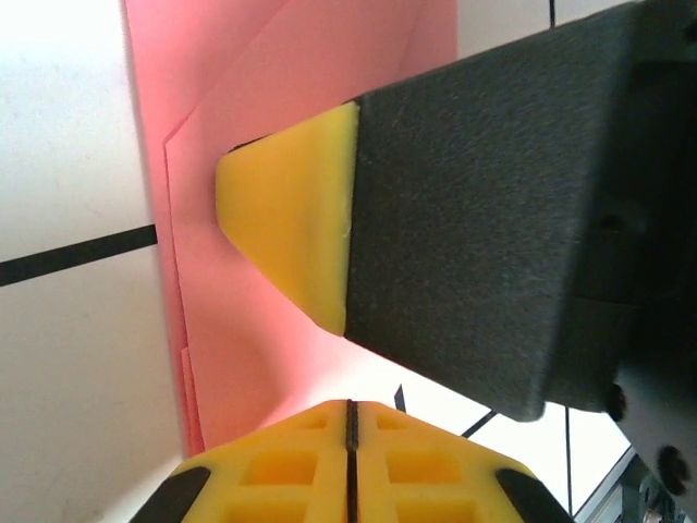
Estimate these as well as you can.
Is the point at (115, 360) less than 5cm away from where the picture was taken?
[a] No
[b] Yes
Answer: [a] No
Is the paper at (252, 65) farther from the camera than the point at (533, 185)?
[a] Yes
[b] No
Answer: [a] Yes
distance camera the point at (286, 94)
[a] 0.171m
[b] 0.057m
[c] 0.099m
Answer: [c] 0.099m
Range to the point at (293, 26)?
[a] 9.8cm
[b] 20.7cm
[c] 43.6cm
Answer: [a] 9.8cm
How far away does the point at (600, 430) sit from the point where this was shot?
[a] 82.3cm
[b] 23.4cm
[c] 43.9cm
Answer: [b] 23.4cm
